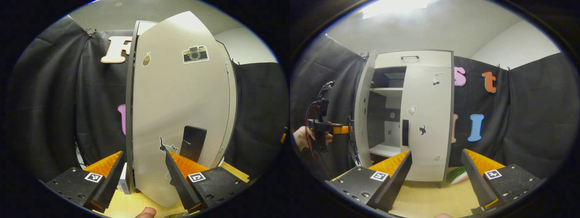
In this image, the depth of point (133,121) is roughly twenty-eight centimetres.
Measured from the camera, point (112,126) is sixty-four centimetres away.
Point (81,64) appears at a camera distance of fifty-one centimetres.
